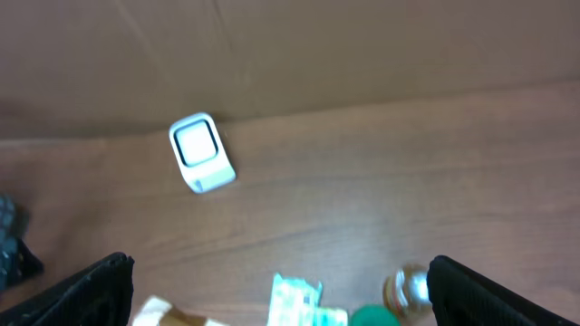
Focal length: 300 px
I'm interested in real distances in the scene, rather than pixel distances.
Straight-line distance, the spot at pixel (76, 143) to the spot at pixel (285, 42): 58.2 centimeters.
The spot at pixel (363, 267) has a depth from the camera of 47.0 centimeters.
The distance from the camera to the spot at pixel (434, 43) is 49.0 centimeters.
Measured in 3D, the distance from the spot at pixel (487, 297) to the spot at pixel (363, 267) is 43.2 centimeters.
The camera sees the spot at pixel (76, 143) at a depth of 71.2 centimeters.
